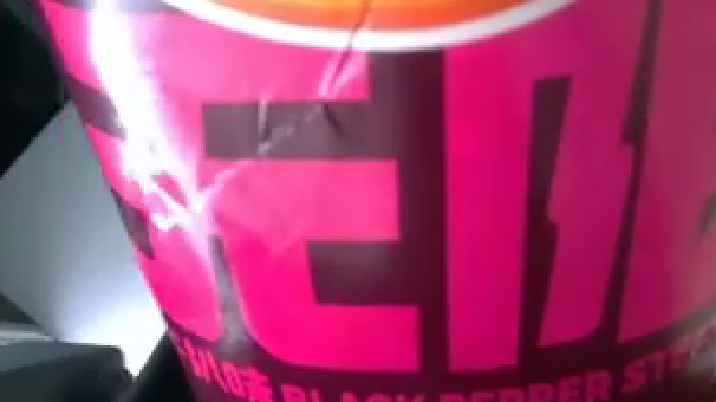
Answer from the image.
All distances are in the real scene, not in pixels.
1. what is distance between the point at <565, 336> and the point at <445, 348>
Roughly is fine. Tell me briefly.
Just about 1 cm.
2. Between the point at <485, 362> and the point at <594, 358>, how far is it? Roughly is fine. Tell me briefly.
Straight line: 1 cm.
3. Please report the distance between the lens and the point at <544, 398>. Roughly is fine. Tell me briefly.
6 cm or so.
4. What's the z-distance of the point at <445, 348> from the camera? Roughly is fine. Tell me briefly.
About 6 cm.
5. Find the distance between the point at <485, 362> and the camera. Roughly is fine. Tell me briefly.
Estimated at 6 cm.
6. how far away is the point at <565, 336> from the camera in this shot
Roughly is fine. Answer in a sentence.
I'd say 6 cm.
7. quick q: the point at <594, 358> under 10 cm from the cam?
Yep.
